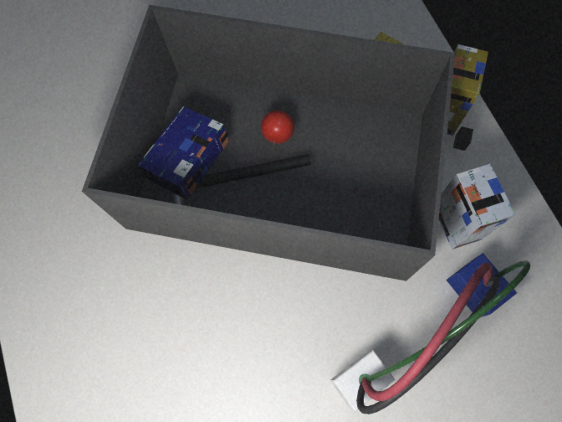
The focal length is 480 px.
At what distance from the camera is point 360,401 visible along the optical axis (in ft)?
2.485

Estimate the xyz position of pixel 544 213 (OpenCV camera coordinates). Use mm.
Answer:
(568, 4, 1011)

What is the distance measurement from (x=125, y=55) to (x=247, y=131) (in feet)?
1.211

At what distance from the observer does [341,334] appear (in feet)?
3.100

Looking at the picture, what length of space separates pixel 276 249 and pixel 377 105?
42.5cm

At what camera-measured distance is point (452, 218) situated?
94.4cm

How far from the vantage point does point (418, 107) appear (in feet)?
3.513

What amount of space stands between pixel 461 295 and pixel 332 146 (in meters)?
0.505

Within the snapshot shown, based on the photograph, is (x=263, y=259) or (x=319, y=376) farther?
(x=263, y=259)

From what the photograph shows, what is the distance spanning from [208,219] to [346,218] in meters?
0.325

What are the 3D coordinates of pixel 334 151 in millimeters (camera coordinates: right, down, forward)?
(120, -133, 1072)

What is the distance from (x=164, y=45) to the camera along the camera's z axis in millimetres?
1039

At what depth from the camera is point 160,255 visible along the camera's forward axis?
1.011 m

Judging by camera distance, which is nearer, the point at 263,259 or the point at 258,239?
the point at 258,239

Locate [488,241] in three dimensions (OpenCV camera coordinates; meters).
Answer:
(0.440, 0.065, 0.995)

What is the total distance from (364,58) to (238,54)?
27.0cm

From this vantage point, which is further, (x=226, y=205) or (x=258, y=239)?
(x=226, y=205)

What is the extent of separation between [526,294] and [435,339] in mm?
432

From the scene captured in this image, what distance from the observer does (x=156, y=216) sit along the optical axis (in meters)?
0.882

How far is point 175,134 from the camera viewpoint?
1000mm

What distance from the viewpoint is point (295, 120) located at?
1.101 m
